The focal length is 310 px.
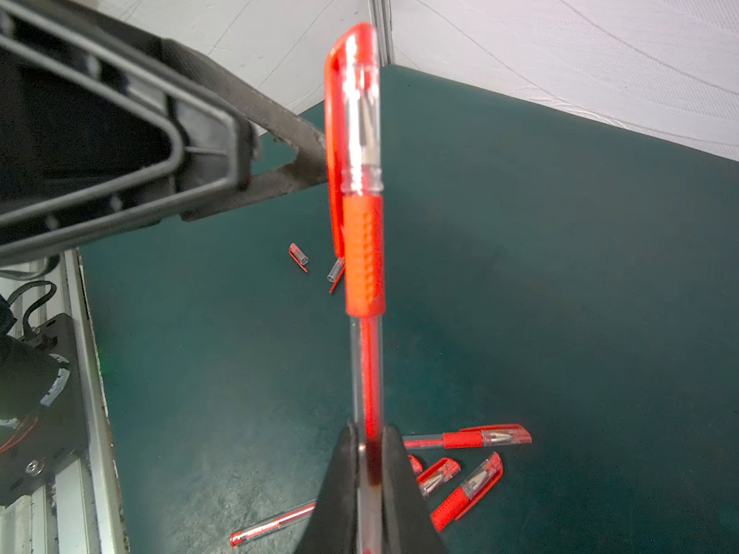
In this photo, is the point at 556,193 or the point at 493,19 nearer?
the point at 556,193

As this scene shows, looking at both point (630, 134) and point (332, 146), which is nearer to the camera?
point (332, 146)

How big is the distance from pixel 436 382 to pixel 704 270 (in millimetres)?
291

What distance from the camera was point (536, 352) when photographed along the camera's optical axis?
0.947ft

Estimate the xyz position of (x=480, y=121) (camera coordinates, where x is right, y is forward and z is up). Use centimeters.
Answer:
(18.9, 53.3, 24.9)

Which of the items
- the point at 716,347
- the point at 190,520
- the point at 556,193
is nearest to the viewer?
the point at 190,520

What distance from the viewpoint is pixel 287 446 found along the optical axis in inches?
10.56

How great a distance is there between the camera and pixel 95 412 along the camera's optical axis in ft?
1.007

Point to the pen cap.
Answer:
(351, 110)

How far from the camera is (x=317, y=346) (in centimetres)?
32.0

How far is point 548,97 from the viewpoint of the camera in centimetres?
51.6

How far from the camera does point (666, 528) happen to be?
0.688 ft

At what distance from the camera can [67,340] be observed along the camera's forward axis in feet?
1.167

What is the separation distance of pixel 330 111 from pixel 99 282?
0.505m

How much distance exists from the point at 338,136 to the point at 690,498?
0.315 metres

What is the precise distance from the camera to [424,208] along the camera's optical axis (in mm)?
421

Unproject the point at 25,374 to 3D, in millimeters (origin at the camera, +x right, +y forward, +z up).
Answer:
(-333, 296, -87)

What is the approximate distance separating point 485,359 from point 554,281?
0.115 m
